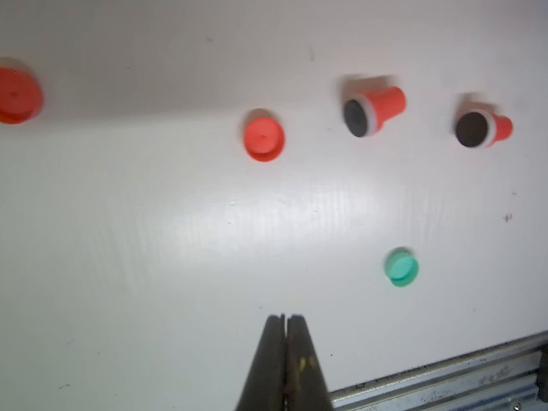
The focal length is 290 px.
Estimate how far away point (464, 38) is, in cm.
19.6
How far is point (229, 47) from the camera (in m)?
0.17
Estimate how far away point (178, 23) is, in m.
0.16
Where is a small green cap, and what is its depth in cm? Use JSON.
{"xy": [401, 266], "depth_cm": 23.4}
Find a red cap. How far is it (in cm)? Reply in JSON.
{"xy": [7, 89], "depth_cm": 14.9}
